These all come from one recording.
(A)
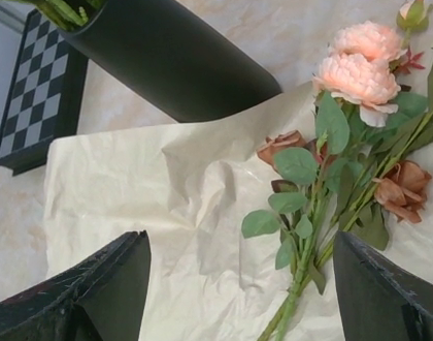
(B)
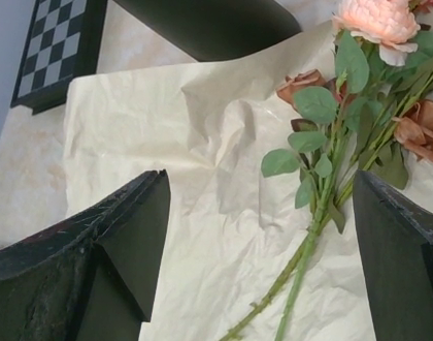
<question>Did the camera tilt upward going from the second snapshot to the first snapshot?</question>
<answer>Yes.</answer>
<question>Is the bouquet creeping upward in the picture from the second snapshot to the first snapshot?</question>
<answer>No.</answer>
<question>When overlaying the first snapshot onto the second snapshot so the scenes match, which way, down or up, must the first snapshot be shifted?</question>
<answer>Up.</answer>
